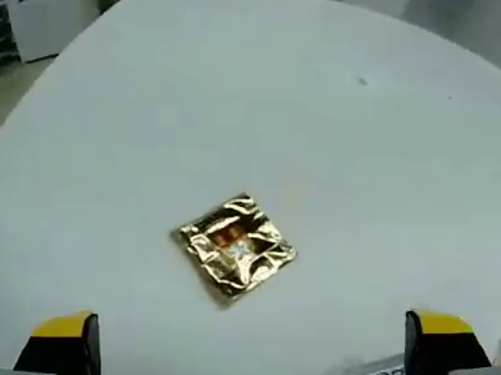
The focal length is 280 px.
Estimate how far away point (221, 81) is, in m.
0.30
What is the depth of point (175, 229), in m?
0.18
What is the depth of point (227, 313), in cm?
15.5
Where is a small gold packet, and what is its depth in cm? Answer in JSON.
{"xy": [233, 242], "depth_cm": 18.1}
